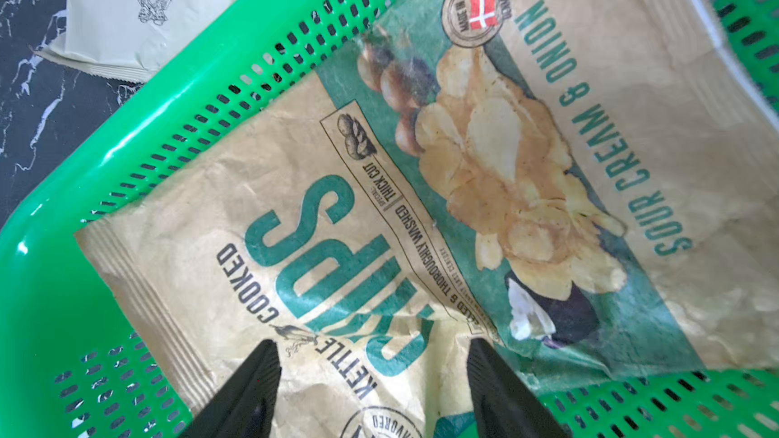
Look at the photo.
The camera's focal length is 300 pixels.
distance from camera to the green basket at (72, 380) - 158 millimeters.
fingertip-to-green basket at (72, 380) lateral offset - 159 millimeters left.
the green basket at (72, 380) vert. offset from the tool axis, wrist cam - 70 millimeters down.
